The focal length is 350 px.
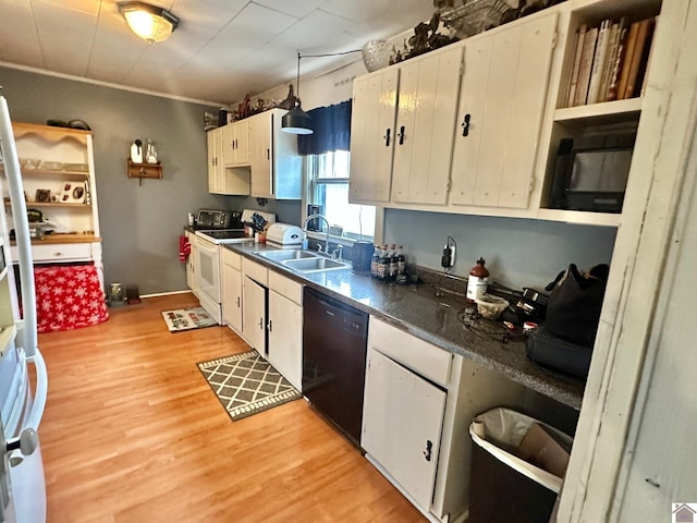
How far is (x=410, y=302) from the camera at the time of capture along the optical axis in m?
1.75

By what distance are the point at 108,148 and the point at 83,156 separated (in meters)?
0.26

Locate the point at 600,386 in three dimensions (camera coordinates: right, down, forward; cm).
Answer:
(40, 20, 55)

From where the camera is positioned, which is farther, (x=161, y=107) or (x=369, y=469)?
(x=161, y=107)

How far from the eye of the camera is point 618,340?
1.72ft

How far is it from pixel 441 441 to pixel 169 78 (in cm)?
391

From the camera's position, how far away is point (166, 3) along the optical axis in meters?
1.99

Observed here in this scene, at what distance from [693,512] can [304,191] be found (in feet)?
10.1

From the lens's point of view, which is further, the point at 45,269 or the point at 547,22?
the point at 45,269

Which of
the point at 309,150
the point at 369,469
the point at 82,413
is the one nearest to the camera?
the point at 369,469

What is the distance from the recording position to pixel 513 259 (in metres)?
1.74

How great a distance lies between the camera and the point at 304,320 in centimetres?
222

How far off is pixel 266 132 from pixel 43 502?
281 centimetres

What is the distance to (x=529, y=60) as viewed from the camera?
1340mm

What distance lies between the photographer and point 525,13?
1.38 meters

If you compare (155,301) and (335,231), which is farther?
(155,301)

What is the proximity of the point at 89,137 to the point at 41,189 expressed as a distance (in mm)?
740

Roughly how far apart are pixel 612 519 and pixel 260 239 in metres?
3.25

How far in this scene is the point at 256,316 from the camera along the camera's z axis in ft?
9.30

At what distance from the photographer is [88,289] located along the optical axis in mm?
3465

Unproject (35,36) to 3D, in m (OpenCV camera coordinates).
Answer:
(-2.30, -1.65, 2.57)

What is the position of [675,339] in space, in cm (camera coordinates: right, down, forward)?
(43, 10, 46)

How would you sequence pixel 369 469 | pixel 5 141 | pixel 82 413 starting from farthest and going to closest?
pixel 82 413 → pixel 369 469 → pixel 5 141
